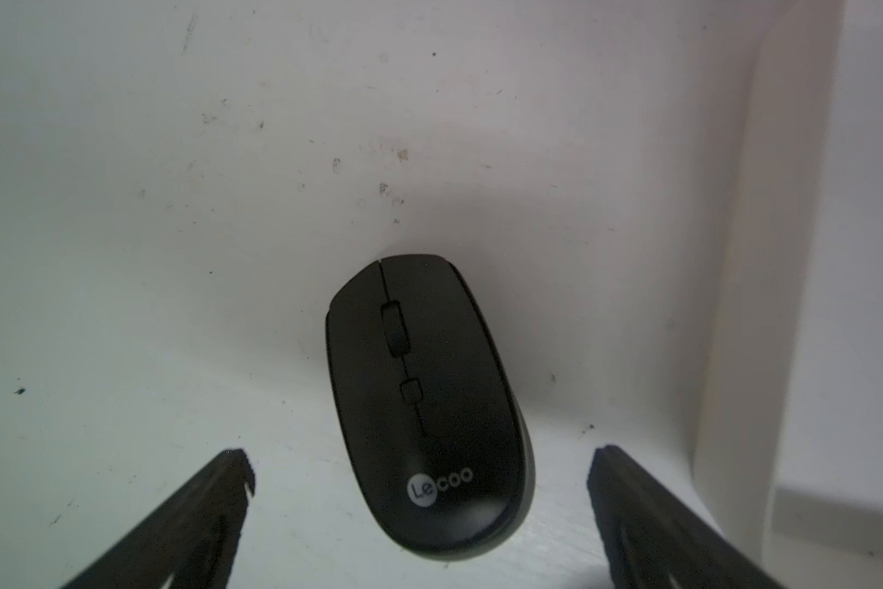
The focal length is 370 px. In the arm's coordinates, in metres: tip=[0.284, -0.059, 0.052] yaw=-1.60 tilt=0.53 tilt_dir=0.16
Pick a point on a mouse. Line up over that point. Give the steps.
Mouse: pixel (428, 410)
Where the gripper would land: (430, 429)
Error right in the image ≈ -0.001 m
Error up in the image ≈ 0.006 m
Image right, in the arm's axes = (cos(yaw), sin(yaw)) = (cos(-1.60), sin(-1.60)) = (-0.029, -1.000)
Image up, in the arm's axes = (-sin(yaw), cos(yaw)) = (1.000, -0.029)
Move = error right × image right + error up × image up = -0.001 × (-0.029, -1.000) + 0.006 × (1.000, -0.029) = (0.006, 0.001) m
Goal = tip + move = (0.284, -0.059) + (0.006, 0.001) = (0.290, -0.058) m
Length of the move = √(0.006² + 0.001²) = 0.006 m
Lined up before moving (within 0.02 m)? 0.006 < 0.02, so yes
